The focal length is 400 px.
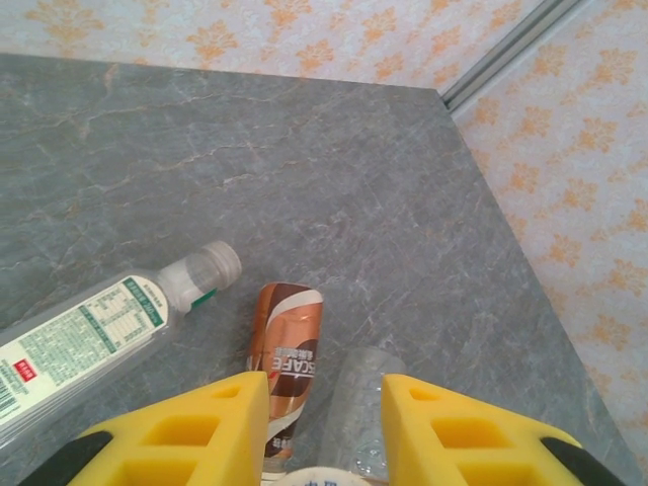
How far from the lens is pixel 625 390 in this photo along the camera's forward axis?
0.611 metres

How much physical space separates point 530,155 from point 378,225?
1.166ft

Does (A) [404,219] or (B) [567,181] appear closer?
(A) [404,219]

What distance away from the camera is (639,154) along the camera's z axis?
21.92 inches

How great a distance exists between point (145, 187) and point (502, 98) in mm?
621

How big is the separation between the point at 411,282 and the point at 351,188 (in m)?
0.141

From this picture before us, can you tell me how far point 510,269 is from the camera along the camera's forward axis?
0.616 m

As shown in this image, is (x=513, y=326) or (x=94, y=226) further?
(x=513, y=326)

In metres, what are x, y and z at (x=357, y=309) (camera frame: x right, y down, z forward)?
(0.043, 0.072, 0.440)

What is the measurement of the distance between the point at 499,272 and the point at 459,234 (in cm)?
8.8

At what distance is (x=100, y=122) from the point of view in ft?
1.241

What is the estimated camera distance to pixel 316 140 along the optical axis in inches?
20.31

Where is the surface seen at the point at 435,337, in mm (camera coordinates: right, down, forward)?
(141, 113, 481)

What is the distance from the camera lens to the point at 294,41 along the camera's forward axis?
489 mm

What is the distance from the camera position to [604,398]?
0.635 metres

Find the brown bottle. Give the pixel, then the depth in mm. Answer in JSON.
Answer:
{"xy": [286, 339], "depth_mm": 320}

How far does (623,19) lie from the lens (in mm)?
548

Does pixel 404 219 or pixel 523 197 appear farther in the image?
pixel 523 197
